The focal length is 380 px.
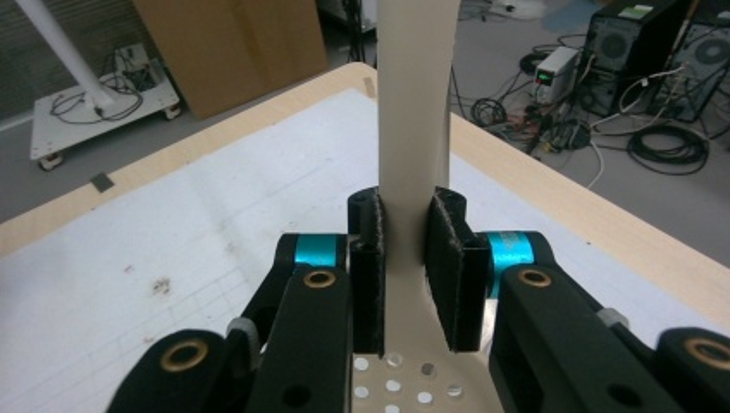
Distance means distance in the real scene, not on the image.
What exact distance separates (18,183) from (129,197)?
5.714 ft

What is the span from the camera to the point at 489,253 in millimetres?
76

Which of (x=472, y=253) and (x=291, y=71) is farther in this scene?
(x=291, y=71)

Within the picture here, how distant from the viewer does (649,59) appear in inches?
52.06

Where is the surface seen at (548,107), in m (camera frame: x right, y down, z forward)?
(0.729, -0.391, 1.481)

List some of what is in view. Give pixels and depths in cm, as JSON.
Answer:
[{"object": "flat handle", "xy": [414, 104], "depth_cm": 8.7}]

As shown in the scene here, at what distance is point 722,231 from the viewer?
1048 millimetres

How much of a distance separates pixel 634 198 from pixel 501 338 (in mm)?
1367

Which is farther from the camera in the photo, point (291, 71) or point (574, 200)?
point (291, 71)

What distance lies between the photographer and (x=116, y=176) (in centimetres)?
52.6

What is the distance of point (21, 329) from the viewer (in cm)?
35.1

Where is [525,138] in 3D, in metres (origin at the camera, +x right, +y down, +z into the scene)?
(0.614, -0.257, 1.423)

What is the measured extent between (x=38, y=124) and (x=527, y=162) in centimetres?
234.6

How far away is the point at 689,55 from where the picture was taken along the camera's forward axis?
1206mm

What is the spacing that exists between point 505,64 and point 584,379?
6.626 ft

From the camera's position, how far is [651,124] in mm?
1338

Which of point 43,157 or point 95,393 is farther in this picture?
point 43,157

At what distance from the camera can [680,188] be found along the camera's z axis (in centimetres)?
116.3
